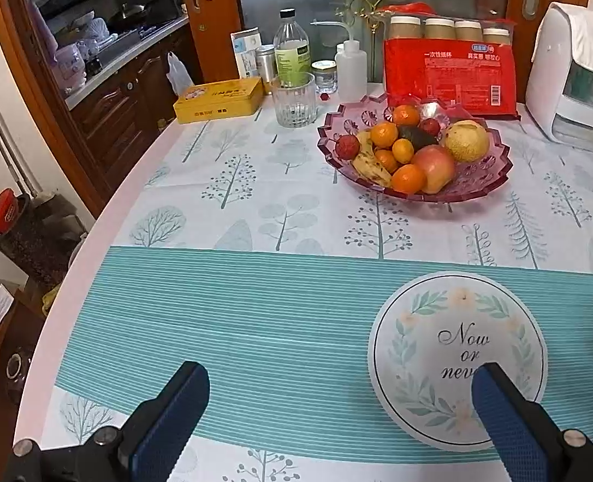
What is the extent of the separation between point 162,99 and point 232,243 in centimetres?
163.9

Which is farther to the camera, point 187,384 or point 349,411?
point 349,411

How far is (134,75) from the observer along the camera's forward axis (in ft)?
4.674

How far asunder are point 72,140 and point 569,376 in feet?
4.978

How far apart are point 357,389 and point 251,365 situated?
0.110m

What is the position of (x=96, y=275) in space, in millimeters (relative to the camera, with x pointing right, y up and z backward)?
(-304, -43, -442)

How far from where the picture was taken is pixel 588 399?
0.230 m

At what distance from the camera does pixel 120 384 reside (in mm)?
328

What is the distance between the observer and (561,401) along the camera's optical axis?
0.240 meters

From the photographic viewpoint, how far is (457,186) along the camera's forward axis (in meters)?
0.432

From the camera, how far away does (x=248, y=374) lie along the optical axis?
1.055 feet

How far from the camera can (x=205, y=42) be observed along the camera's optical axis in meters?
0.726

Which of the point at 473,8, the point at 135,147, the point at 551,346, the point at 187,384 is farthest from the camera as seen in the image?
the point at 135,147

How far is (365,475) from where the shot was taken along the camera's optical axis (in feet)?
0.791

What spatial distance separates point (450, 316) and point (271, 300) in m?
0.200

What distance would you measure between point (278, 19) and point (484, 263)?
0.683 m

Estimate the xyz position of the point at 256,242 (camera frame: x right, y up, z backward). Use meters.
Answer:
(-0.051, -0.001, -0.434)

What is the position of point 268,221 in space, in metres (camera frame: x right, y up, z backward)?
(-0.038, 0.027, -0.455)

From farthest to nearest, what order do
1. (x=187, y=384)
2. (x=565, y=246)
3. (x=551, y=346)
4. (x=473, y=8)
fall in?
(x=473, y=8)
(x=565, y=246)
(x=551, y=346)
(x=187, y=384)

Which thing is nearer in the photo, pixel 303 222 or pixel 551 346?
pixel 551 346

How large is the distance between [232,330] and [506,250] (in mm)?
353

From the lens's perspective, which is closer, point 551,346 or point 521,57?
point 551,346

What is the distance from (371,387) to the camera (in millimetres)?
295
